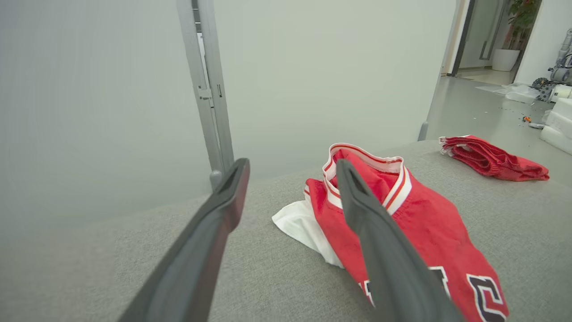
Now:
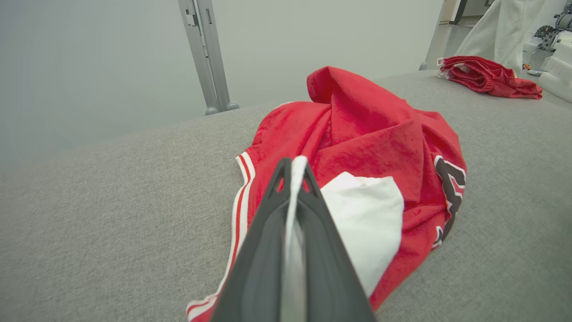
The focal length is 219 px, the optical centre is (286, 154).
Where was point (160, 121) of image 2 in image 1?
[165, 186]
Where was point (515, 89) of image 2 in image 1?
[521, 172]
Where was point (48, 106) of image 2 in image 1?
[57, 174]
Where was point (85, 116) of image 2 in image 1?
[92, 183]
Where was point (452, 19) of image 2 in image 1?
[449, 71]
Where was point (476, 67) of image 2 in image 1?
[479, 150]
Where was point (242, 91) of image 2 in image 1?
[248, 155]
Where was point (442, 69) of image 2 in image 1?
[445, 146]
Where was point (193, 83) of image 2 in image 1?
[200, 150]
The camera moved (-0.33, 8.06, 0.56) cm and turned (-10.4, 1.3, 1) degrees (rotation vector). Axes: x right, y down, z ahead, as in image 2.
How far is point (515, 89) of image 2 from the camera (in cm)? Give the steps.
In image 1: (521, 172)
Lens distortion: too large to triangulate
Depth ≈ 39.6 cm
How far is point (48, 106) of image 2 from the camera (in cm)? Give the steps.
In image 1: (57, 174)
Lens distortion: too large to triangulate
Depth ≈ 48.8 cm
